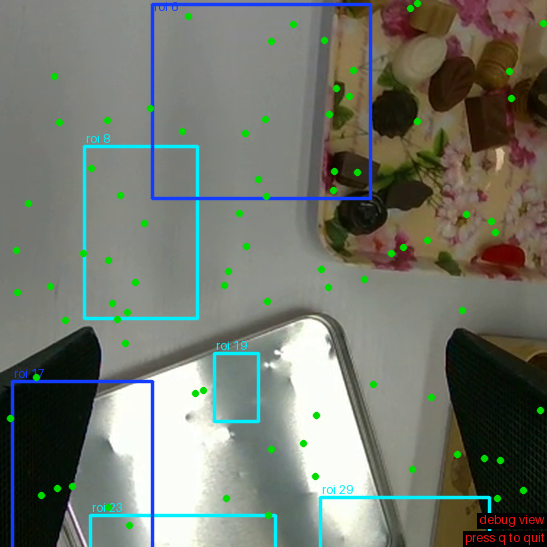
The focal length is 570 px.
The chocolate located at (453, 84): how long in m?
0.037 metres.

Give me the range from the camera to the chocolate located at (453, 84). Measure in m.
0.355 metres.

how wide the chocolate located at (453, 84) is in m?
0.024 metres.

